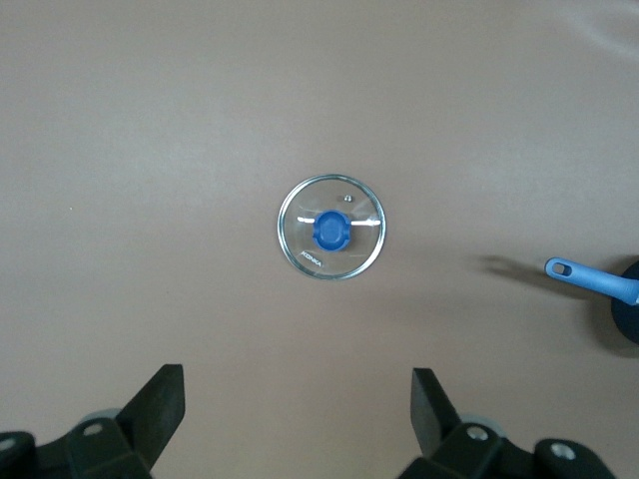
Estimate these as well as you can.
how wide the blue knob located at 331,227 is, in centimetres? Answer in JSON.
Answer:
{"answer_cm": 5.3}
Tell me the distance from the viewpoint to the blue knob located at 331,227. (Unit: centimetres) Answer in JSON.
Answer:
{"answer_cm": 57.2}
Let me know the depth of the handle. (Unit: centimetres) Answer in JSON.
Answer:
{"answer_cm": 54.3}
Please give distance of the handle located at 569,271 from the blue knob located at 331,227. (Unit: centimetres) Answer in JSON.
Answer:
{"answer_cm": 34.3}
